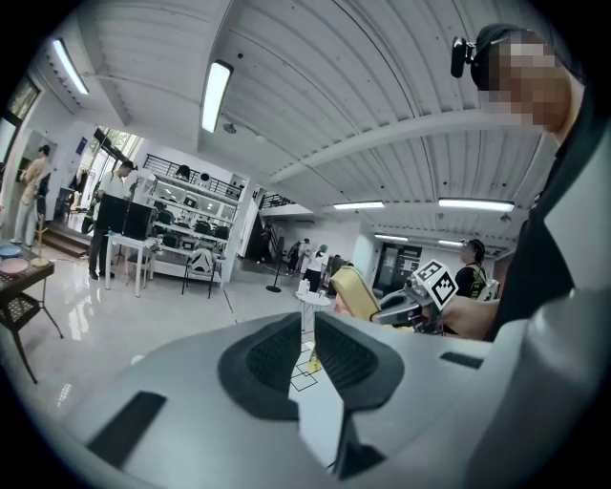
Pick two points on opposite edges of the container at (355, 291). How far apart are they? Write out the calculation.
Real size ≈ 6.2 cm
Edge pixels: (342, 302), (366, 286)
Size in pixels = √((366 - 342)² + (302 - 286)²) = 29 px
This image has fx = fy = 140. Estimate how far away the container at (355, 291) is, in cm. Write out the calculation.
Depth = focal length × real size / size in pixels = 140 × 6.2 / 29 = 29.9 cm
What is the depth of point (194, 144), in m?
2.11
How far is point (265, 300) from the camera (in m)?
2.78
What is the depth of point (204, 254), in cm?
207.3
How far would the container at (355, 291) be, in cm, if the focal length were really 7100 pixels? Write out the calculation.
Depth = focal length × real size / size in pixels = 7100 × 6.2 / 29 = 1517.9 cm
